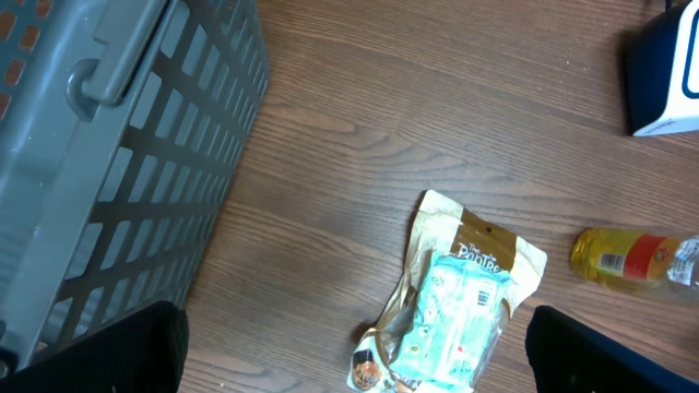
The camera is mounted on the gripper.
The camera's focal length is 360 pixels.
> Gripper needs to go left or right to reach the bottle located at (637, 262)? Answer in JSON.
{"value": "right"}
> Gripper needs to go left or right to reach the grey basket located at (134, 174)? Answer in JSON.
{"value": "left"}
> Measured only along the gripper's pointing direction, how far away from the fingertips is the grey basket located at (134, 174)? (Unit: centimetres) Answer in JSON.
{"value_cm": 10}
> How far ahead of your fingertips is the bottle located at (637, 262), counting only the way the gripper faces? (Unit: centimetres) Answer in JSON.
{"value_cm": 19}
